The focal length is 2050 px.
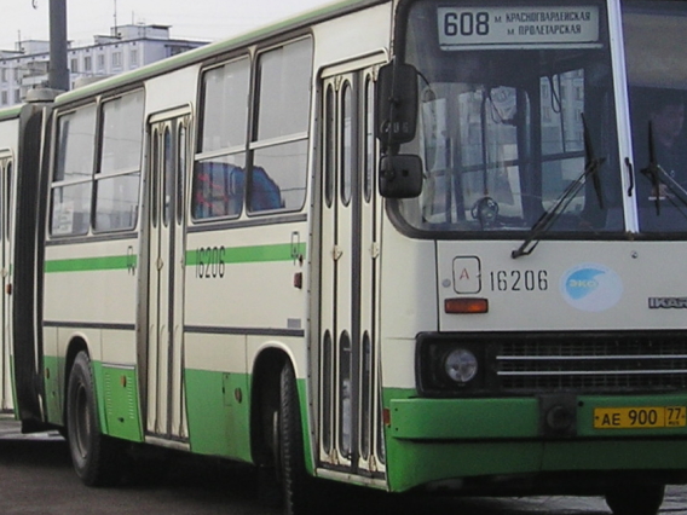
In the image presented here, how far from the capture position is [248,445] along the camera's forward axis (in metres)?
12.5

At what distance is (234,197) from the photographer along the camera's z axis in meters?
13.0

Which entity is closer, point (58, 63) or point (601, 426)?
point (601, 426)

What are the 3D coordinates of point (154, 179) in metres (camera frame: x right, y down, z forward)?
(-1.34, -0.55, 14.53)

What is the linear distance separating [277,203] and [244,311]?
76 cm

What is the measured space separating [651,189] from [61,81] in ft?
44.7

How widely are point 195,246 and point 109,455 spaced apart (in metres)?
2.72

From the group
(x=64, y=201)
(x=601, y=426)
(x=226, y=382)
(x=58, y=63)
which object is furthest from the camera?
(x=58, y=63)

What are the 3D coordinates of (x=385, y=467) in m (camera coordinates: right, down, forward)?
(0.21, 1.07, 10.50)

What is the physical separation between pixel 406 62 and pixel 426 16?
282mm

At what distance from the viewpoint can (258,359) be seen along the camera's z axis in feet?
40.6

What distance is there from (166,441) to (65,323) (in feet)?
8.69

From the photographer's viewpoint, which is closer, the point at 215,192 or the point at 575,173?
the point at 575,173

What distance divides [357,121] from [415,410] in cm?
182

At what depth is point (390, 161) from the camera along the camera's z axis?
10.3 metres

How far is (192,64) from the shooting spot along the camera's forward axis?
14.0 metres

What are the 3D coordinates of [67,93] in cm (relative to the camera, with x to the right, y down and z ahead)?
(-229, -136, 1696)

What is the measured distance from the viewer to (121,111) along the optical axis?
50.5 feet

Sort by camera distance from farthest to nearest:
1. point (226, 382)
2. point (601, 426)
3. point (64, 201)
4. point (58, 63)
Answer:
point (58, 63), point (64, 201), point (226, 382), point (601, 426)

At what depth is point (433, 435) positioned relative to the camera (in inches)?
397

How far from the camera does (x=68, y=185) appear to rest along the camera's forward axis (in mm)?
16622

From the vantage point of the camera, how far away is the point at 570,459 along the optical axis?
10.3 meters
